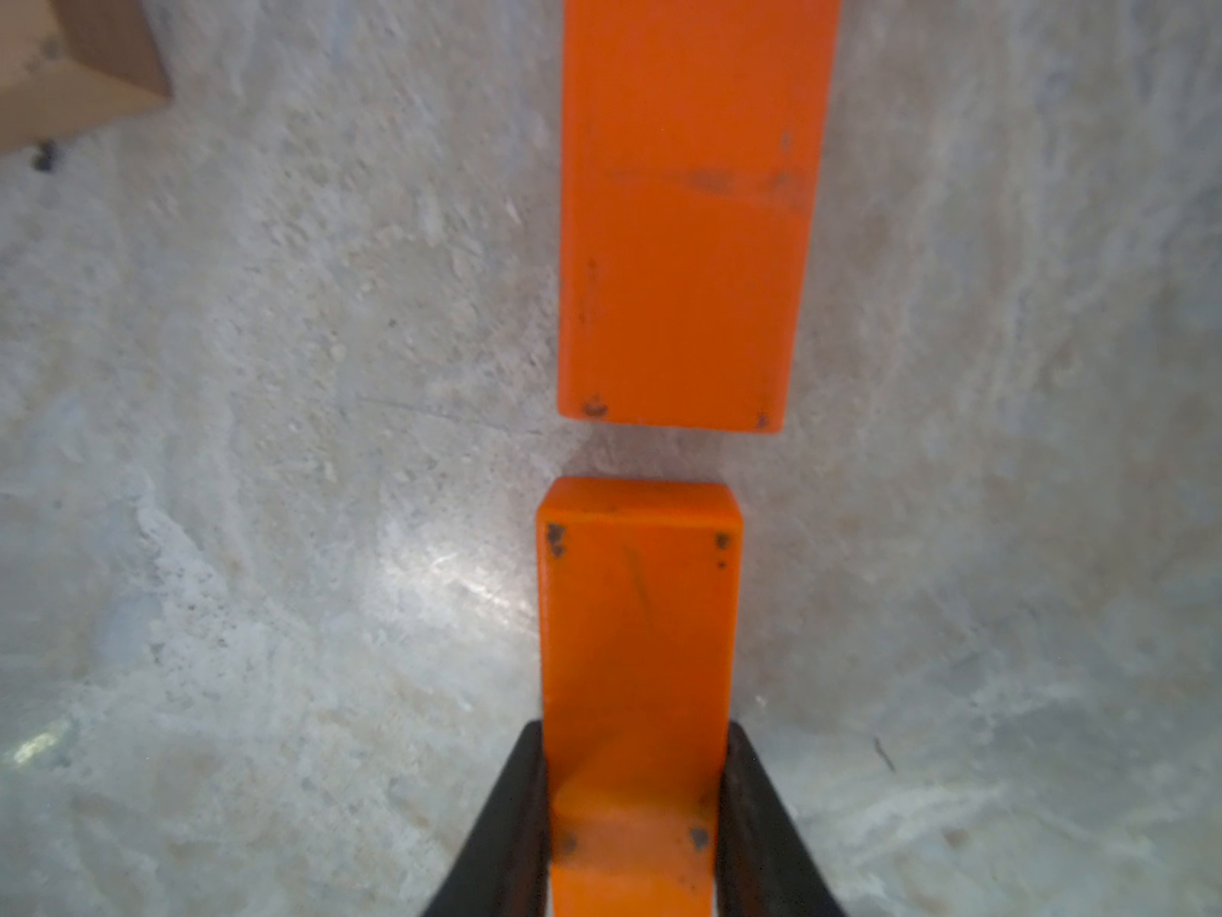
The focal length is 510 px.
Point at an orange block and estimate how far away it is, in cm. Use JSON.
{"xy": [638, 542], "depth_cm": 7.1}
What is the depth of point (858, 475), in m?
0.081
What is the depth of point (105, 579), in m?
0.098
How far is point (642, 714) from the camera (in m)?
0.078
